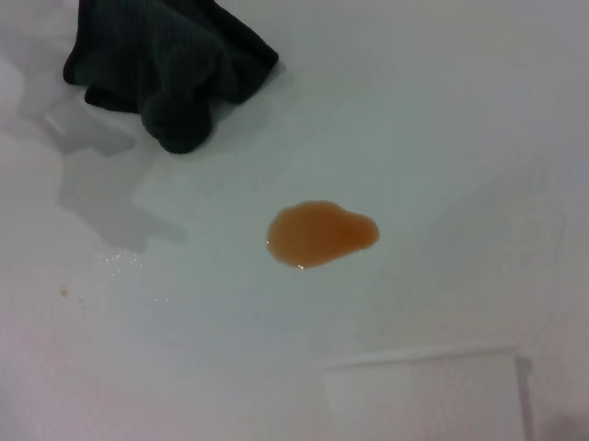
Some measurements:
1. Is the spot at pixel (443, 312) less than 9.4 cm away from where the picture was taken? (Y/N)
N
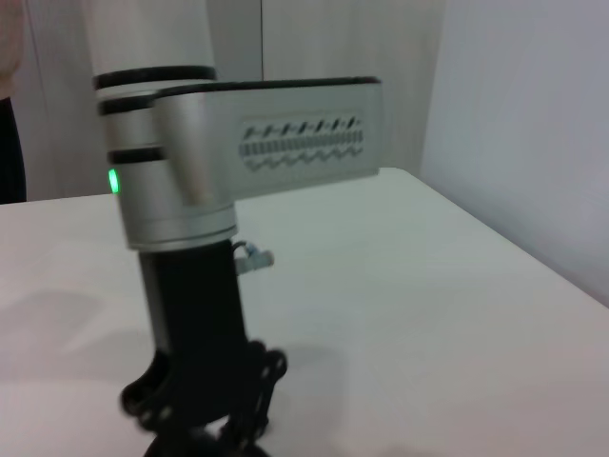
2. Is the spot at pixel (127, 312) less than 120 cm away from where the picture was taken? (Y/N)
Y
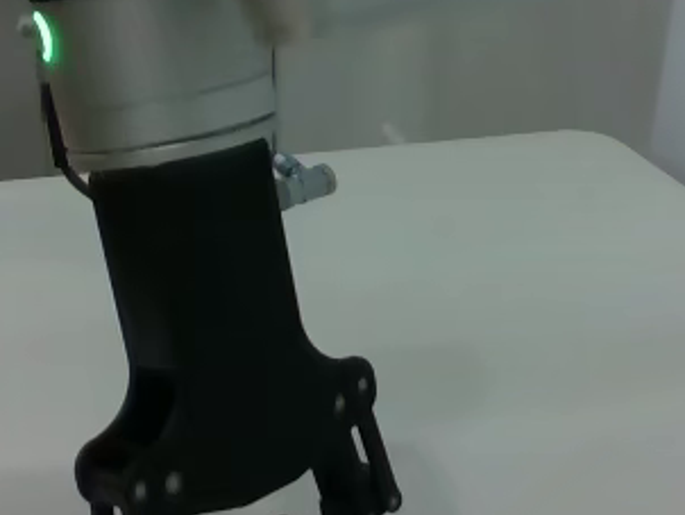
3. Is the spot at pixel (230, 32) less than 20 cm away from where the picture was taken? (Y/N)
N
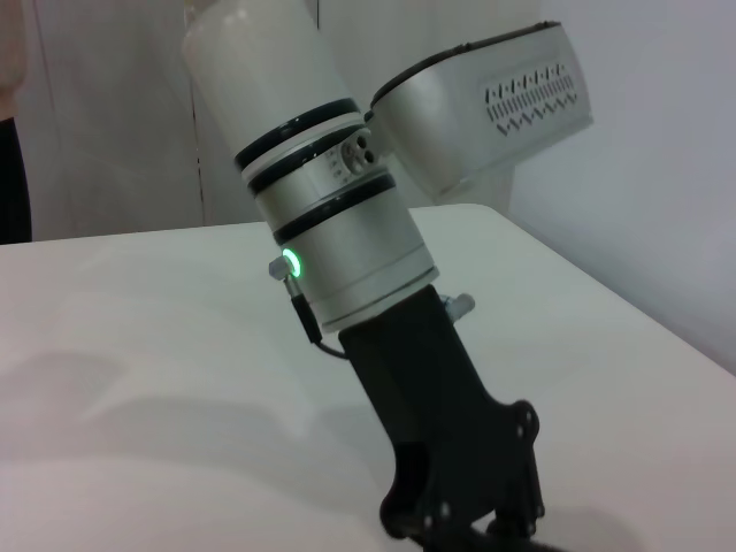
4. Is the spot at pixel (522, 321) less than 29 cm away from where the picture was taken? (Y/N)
N
